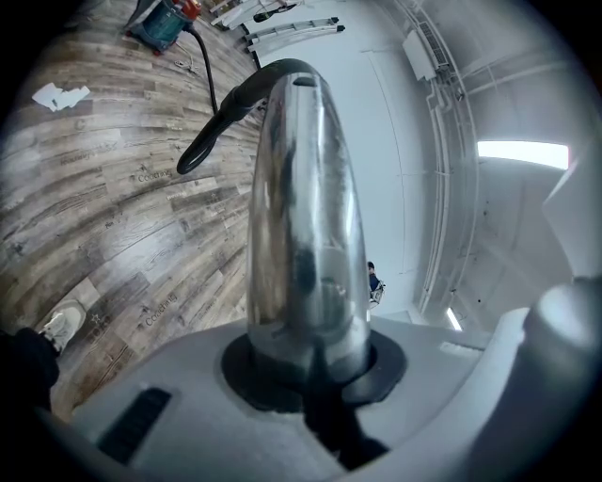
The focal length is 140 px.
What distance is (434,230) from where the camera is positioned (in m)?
2.371

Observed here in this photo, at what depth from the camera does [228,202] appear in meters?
1.030

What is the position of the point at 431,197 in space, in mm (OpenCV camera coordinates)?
(2707, -926, 2410)

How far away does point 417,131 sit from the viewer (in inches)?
75.25

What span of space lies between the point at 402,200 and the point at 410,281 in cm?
235.5

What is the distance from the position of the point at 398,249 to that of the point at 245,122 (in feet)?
12.463

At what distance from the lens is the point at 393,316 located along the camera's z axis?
3.717 meters

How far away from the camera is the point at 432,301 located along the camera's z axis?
3360mm

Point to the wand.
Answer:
(301, 217)

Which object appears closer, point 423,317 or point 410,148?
point 410,148

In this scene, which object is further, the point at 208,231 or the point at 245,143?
the point at 245,143

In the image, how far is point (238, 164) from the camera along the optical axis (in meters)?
1.195

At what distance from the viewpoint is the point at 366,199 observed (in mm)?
2711

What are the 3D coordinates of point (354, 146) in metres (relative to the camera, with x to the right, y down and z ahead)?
(0.912, -1.750, 2.304)

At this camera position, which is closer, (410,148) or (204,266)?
(204,266)

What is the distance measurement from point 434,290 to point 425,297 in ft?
1.523

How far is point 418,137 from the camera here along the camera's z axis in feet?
6.452

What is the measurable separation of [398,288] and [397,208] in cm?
239.9
